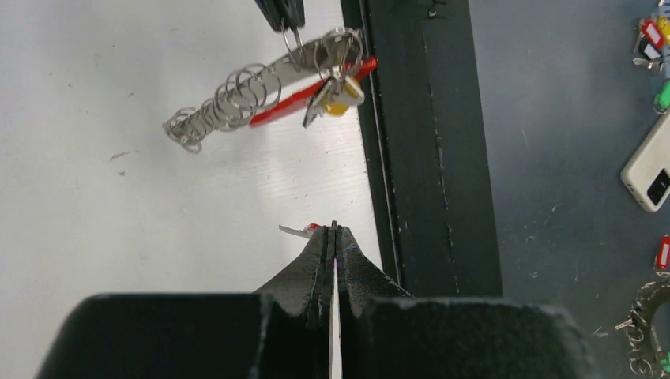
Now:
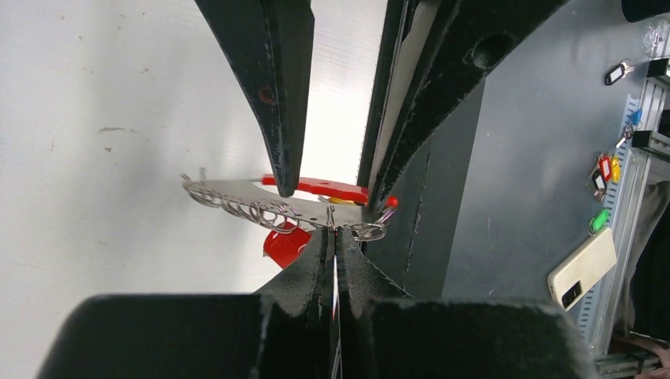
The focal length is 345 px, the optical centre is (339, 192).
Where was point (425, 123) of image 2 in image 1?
moved
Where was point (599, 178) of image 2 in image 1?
[648, 47]
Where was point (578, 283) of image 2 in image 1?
[663, 171]
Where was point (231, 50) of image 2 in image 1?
moved
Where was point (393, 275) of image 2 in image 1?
[433, 218]
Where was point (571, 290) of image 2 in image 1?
[656, 181]
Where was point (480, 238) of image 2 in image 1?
[520, 154]
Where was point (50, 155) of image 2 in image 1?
[77, 193]
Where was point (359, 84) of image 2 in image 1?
hidden
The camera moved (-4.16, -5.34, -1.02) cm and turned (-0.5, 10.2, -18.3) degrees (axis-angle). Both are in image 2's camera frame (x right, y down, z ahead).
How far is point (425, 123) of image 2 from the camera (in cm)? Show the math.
In image 1: it moved, so can't triangulate
Estimated depth ≈ 9.4 cm
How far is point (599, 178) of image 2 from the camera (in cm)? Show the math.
In image 1: (648, 47)
Lens distortion: small
Without the rotation = (648, 47) rotated by (0.5, -10.2, 18.3) degrees = (578, 145)
Disparity in y = 145 - 178 = -33 px
Pixels from centre = 145 - 192 = -47 px
Depth = (focal length * move down - pixels from centre * move ahead) / disparity = (345 * (-5.34) - (-47) * (-1.02)) / (-33) = (-1842.3 - 47.94) / (-33) = -1890.24 / (-33) = 57.3 cm
